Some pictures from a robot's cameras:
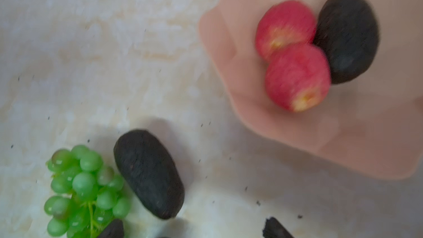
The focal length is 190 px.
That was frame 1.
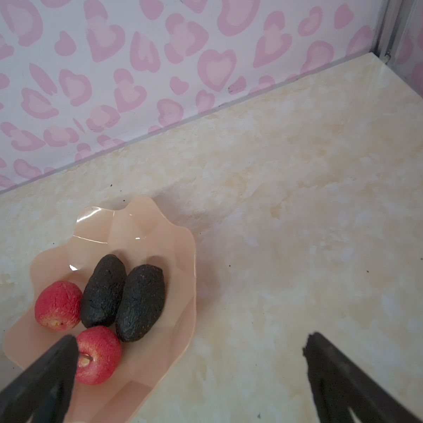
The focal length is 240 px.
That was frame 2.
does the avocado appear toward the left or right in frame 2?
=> left
